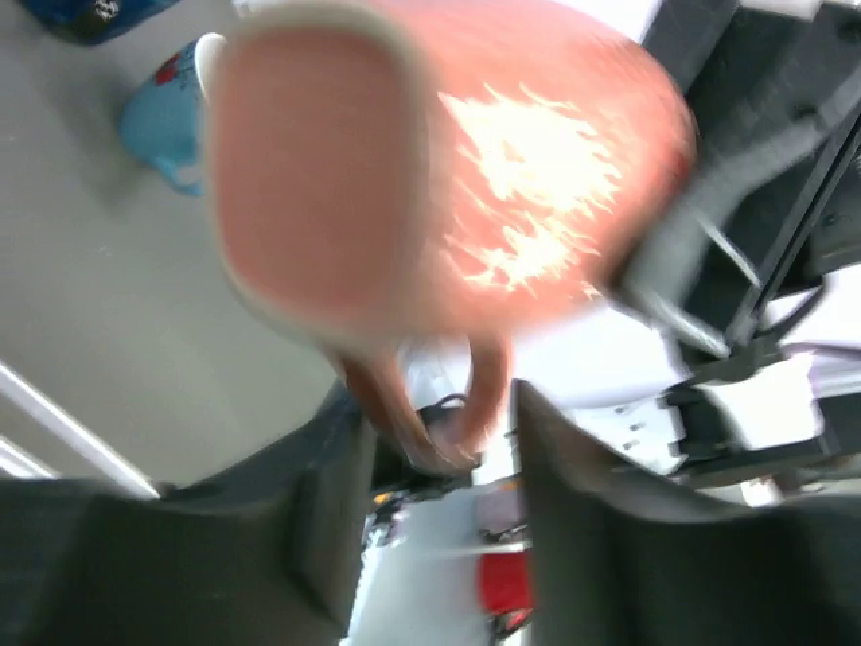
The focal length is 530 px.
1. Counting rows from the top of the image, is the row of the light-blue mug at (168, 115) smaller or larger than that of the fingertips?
smaller
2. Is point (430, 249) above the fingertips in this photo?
yes
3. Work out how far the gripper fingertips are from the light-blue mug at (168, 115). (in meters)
0.345 meters
